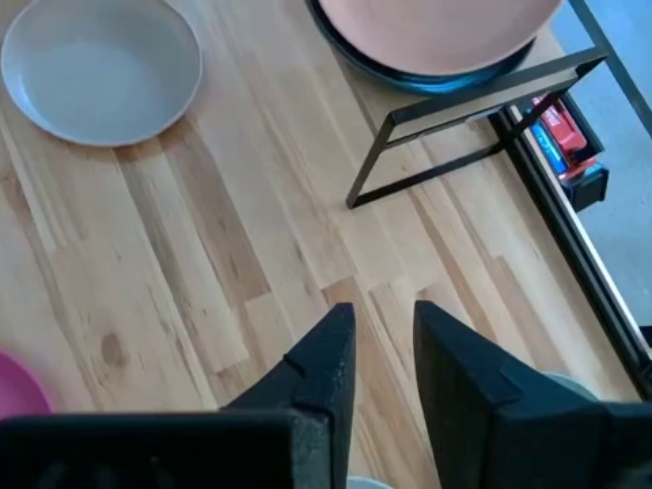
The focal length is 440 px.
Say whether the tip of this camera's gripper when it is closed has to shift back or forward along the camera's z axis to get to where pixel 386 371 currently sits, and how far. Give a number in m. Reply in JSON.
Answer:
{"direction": "forward", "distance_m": 0.330}

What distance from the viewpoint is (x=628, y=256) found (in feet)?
4.94

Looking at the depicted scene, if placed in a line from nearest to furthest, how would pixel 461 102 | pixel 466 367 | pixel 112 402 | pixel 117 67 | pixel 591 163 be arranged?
pixel 466 367 → pixel 461 102 → pixel 112 402 → pixel 117 67 → pixel 591 163

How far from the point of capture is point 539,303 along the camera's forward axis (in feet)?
1.58

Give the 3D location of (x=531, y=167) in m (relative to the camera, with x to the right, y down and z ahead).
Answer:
(0.239, -0.089, 0.501)

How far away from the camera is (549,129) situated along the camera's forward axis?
1105mm

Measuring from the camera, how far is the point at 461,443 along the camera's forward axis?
0.239 ft

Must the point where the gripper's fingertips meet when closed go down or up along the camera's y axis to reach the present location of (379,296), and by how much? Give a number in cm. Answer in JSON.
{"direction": "down", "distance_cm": 3.5}

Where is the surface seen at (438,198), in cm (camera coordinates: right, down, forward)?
(12.7, -5.1, 49.2)

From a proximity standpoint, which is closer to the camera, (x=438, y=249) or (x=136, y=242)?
(x=136, y=242)

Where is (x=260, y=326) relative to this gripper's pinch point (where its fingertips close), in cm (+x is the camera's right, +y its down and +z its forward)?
(-7.8, 6.1, 32.2)

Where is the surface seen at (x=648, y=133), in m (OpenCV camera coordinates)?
(1.256, -0.431, 1.652)

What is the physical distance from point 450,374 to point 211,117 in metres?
0.45

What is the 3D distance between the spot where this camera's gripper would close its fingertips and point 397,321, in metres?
0.35

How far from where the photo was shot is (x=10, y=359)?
1.232ft

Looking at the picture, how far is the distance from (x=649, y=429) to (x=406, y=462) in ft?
1.43

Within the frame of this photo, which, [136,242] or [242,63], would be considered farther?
[242,63]

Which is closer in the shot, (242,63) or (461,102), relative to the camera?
(461,102)

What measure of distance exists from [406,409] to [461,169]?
27.2 centimetres

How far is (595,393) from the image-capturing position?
46.5 centimetres

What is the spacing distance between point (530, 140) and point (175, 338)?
44.2cm

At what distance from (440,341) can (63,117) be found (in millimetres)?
487

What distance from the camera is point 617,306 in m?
0.48

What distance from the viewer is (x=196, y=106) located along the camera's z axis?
0.47 metres

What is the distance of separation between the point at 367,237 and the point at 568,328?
24.8cm

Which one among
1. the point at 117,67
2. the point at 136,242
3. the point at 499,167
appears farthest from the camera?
the point at 499,167

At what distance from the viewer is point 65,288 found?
0.41 m
